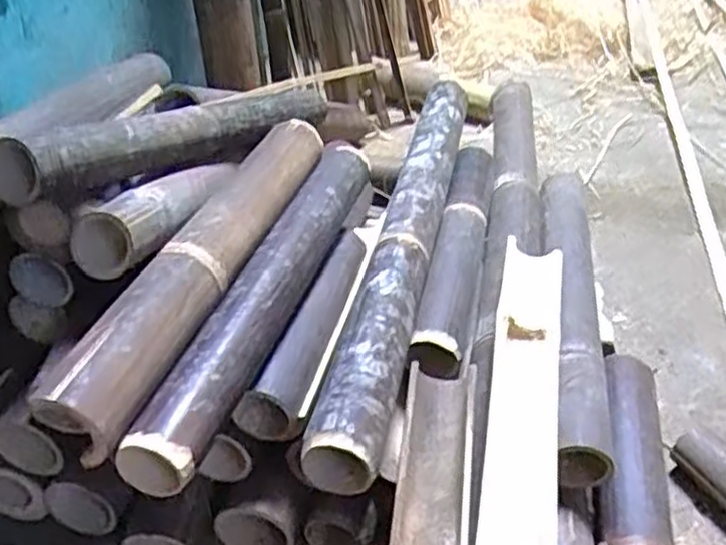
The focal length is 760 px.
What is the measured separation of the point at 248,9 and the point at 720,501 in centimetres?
107.4

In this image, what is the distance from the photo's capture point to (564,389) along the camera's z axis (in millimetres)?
717

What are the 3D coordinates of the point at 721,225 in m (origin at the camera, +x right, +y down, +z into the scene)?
(0.544, -0.071, 1.154)

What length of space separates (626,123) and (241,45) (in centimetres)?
73.5

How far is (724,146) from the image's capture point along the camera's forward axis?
134.3cm

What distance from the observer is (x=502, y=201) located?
0.992m

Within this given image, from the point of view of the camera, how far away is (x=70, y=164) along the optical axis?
25.65 inches

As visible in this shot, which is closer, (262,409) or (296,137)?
(262,409)

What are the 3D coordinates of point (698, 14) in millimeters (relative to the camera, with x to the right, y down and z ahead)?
(787, -605, 1784)

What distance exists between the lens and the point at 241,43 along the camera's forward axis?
1.431 meters

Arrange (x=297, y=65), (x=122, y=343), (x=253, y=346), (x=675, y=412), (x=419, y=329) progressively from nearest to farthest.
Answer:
(x=122, y=343), (x=253, y=346), (x=419, y=329), (x=675, y=412), (x=297, y=65)

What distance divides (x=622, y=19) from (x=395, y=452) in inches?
54.52

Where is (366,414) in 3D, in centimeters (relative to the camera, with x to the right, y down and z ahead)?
(0.2, 11.5, 61.8)

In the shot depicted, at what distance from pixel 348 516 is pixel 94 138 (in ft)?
1.340

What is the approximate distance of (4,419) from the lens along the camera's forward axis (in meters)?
0.666

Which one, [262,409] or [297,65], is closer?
[262,409]

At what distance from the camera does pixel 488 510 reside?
624 millimetres

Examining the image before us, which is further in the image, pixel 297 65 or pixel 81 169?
pixel 297 65

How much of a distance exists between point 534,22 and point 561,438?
50.92 inches

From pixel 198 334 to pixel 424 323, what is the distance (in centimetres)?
24.8

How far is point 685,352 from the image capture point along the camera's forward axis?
0.932 meters

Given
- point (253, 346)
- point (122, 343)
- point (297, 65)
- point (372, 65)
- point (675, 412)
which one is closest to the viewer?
point (122, 343)

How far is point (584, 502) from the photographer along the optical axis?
0.702 metres
